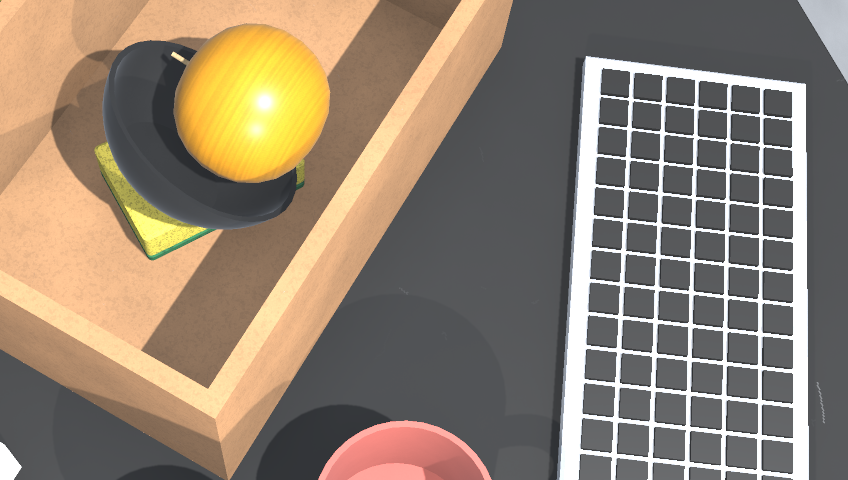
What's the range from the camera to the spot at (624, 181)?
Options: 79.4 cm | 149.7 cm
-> 79.4 cm
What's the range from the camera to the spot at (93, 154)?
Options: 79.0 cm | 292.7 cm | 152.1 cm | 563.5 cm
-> 79.0 cm
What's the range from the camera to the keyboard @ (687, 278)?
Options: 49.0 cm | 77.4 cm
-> 77.4 cm
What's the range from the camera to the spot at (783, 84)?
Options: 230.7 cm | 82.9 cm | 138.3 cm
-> 82.9 cm
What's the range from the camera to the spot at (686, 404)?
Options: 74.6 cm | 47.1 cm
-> 74.6 cm
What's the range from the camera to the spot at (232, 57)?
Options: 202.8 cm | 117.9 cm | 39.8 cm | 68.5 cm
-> 68.5 cm
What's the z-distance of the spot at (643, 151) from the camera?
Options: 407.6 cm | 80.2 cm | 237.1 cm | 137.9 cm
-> 80.2 cm
